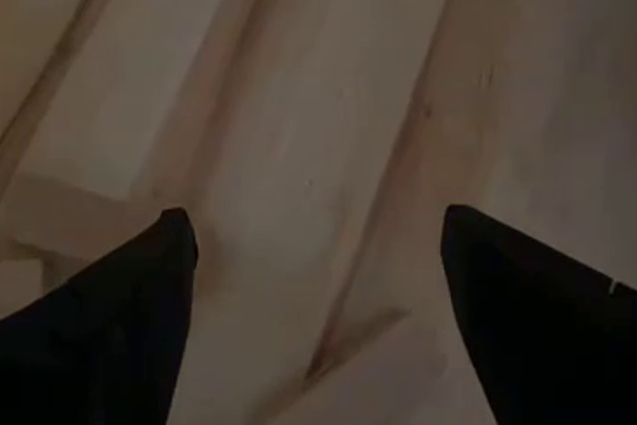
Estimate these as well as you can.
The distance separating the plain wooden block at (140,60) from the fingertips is 152 mm.
